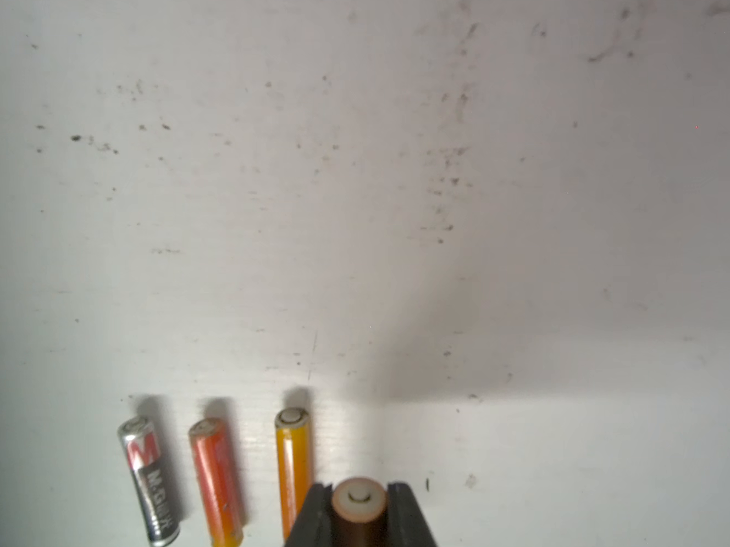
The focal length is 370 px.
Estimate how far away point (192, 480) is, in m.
0.13
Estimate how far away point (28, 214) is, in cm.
10.8
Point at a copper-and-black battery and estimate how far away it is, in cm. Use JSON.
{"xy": [358, 531], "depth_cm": 7.9}
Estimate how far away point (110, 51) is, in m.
0.10
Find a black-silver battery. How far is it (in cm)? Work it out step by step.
Pixel: (150, 480)
Edges: (132, 418), (168, 545)
Apparent size = √((168 − 132)² + (545 − 418)²) = 132 px
True size ≈ 4.4 cm
Depth = focal length × true size / apparent size = 370 × 4.4 / 132 = 12.3 cm
